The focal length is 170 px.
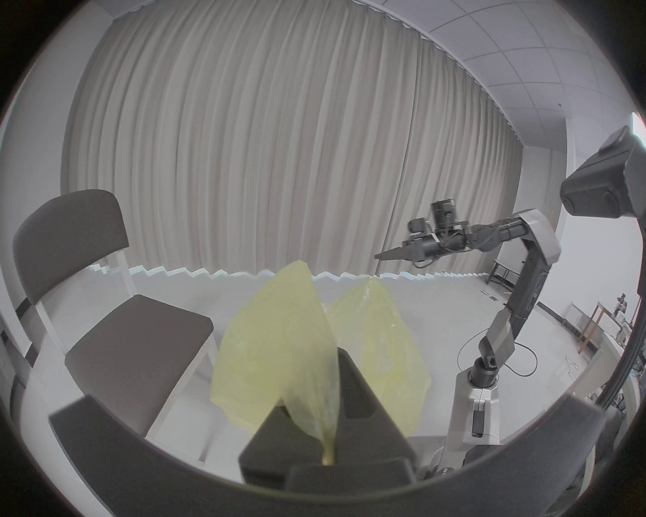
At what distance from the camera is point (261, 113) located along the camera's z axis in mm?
993

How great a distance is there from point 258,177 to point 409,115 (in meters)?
1.414

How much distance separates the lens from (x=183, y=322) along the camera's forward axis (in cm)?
39.3

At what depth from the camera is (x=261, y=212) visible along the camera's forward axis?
1303mm

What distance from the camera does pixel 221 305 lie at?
3.529 ft

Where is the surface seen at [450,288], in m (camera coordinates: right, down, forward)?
(1.574, 0.359, 1.867)

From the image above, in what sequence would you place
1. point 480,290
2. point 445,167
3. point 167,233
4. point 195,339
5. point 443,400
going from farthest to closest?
point 480,290, point 445,167, point 167,233, point 443,400, point 195,339

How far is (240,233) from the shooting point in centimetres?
133.9

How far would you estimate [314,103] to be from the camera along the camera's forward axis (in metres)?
1.050

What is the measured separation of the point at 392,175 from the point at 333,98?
2.700ft

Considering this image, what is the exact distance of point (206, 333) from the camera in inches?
15.54

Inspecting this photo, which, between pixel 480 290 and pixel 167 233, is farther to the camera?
pixel 480 290

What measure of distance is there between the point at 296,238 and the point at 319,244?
21.4 centimetres

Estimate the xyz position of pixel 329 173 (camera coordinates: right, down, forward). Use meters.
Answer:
(0.046, -0.683, 1.303)

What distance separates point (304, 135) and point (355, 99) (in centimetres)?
52.1

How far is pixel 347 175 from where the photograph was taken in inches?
53.37

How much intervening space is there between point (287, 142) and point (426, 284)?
2.031m

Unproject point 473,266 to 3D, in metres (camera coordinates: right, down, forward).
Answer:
(2.361, 0.105, 2.236)

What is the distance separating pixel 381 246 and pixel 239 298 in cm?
136.8

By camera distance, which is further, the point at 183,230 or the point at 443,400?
the point at 183,230

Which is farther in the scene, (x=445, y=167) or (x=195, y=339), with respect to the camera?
(x=445, y=167)

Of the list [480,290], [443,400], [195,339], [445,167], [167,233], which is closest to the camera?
[195,339]

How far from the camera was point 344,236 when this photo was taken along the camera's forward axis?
5.142 ft
